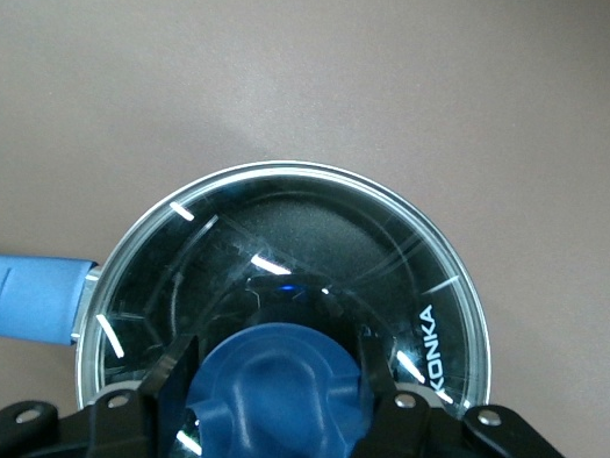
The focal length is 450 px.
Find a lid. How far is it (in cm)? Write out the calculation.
Pixel: (309, 245)
Edge pixels: (100, 280), (474, 292)
Span in pixels = sqrt((474 - 100)^2 + (292 - 280)^2) = 374 px
Real span: about 16.2 cm
Depth = focal length * real span / span in pixels = 450 * 16.2 / 374 = 19.5 cm
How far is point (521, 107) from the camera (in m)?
0.282
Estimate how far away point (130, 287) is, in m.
0.202
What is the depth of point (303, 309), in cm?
19.2
